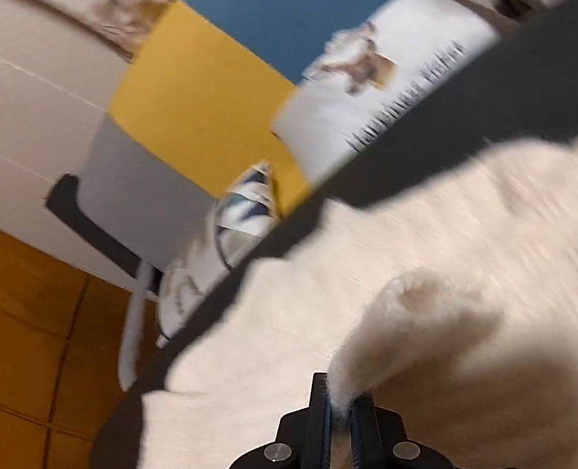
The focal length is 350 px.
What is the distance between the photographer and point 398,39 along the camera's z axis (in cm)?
55.9

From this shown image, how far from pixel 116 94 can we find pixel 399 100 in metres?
0.781

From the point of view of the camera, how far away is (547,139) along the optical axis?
16.8 centimetres

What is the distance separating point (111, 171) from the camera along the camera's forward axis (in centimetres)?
98.9

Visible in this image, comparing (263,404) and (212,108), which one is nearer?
(263,404)

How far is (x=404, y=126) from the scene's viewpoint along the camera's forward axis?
297 millimetres

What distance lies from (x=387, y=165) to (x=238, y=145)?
0.682 metres

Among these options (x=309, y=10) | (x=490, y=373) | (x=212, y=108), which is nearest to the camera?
(x=490, y=373)

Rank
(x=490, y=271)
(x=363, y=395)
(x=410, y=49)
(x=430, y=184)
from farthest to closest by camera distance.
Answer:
(x=410, y=49) > (x=430, y=184) > (x=490, y=271) > (x=363, y=395)

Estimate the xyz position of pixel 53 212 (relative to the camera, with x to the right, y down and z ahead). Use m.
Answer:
(-0.944, -0.132, 1.160)

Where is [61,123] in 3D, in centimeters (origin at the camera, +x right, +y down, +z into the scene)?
(-86.9, -45.8, 107.0)

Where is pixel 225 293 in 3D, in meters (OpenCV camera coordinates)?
(-0.079, 0.071, 0.422)

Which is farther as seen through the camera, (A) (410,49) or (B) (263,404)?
(A) (410,49)

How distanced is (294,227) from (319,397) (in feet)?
0.891

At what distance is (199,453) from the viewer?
27.7cm

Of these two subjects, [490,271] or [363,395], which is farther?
[490,271]

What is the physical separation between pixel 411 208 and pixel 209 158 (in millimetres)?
796

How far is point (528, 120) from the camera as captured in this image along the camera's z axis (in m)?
0.187

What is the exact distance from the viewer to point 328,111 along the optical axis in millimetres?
645

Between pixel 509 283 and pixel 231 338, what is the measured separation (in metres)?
0.260

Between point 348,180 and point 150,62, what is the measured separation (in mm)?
779

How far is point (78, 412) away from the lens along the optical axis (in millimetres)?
1062

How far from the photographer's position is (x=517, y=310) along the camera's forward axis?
0.128m
